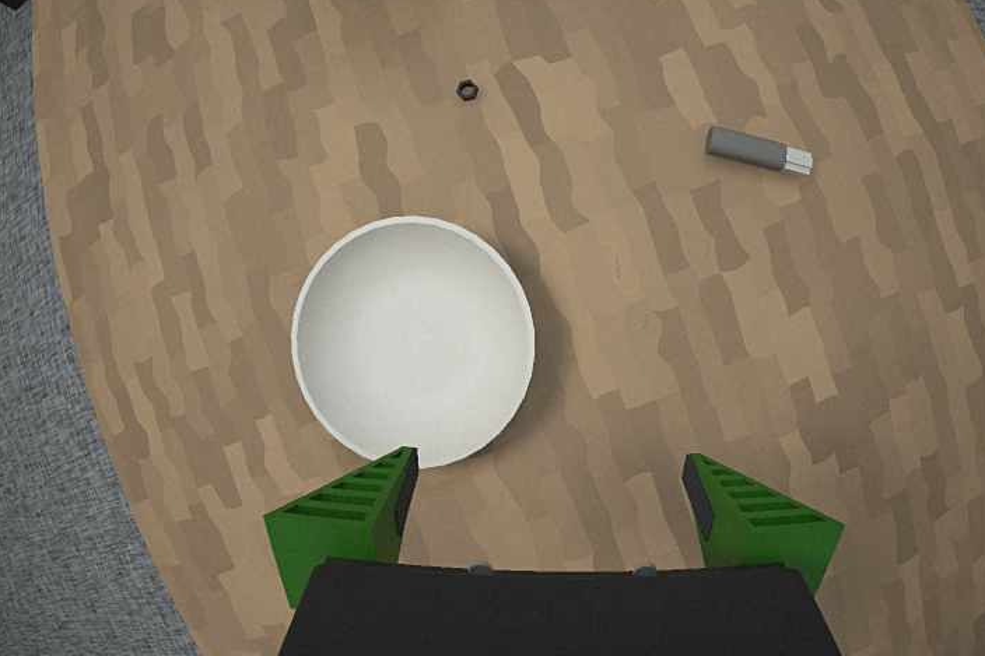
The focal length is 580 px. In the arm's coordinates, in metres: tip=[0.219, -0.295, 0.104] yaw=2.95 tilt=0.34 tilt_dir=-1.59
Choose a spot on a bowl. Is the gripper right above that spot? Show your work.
Bowl: at (413, 340)
Spot straight below the gripper: (555, 401)
Gap right in the picture ≈ -0.071 m
Gap up in the picture ≈ 0.028 m
Picture right, in the arm's axes = (cos(yaw), sin(yaw)) = (cos(2.95), sin(2.95)) = (-0.982, 0.190)
Picture up, in the arm's axes = (-sin(yaw), cos(yaw)) = (-0.190, -0.982)
Move = gap right × picture right + gap up × picture up = -0.071 × (-0.982, 0.190) + 0.028 × (-0.190, -0.982) = (0.064, -0.041) m
New position = tip + move = (0.219, -0.295) + (0.064, -0.041) = (0.283, -0.336) m
Length of the move = √(0.064² + (-0.041)²) = 0.076 m
Lined up (within 0.02 m)? 0.076 ≥ 0.02, so no
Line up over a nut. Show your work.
Nut: at (463, 86)
Spot straight below the gripper: (555, 401)
Gap right in the picture ≈ -0.050 m
Gap up in the picture ≈ 0.158 m
Picture right, in the arm's axes = (cos(yaw), sin(yaw)) = (cos(2.95), sin(2.95)) = (-0.982, 0.190)
Picture up, in the arm's axes = (-sin(yaw), cos(yaw)) = (-0.190, -0.982)
Move = gap right × picture right + gap up × picture up = -0.050 × (-0.982, 0.190) + 0.158 × (-0.190, -0.982) = (0.019, -0.165) m
New position = tip + move = (0.219, -0.295) + (0.019, -0.165) = (0.238, -0.460) m
Length of the move = √(0.019² + (-0.165)²) = 0.166 m
Already lined up (within 0.02 m)? 0.166 ≥ 0.02, so no
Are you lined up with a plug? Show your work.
Plug: at (757, 151)
Spot straight below the gripper: (555, 401)
Gap right in the picture ≈ 0.097 m
Gap up in the picture ≈ 0.126 m
Picture right, in the arm's axes = (cos(yaw), sin(yaw)) = (cos(2.95), sin(2.95)) = (-0.982, 0.190)
Picture up, in the arm's axes = (-sin(yaw), cos(yaw)) = (-0.190, -0.982)
Move = gap right × picture right + gap up × picture up = 0.097 × (-0.982, 0.190) + 0.126 × (-0.190, -0.982) = (-0.119, -0.105) m
New position = tip + move = (0.219, -0.295) + (-0.119, -0.105) = (0.100, -0.400) m
Length of the move = √((-0.119)² + (-0.105)²) = 0.159 m
Lined up (within 0.02 m)? 0.159 ≥ 0.02, so no
